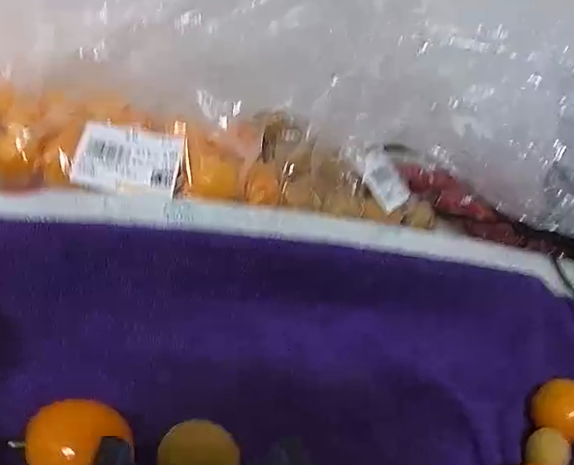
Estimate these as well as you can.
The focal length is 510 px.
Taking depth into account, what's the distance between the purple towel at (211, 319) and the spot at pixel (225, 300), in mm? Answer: 11
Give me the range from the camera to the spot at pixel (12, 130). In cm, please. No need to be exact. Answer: 25
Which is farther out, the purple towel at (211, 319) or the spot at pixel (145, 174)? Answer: spot at pixel (145, 174)
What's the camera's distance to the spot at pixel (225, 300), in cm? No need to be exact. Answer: 22
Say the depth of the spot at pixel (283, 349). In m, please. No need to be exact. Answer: 0.22
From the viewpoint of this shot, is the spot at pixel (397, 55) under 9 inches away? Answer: No
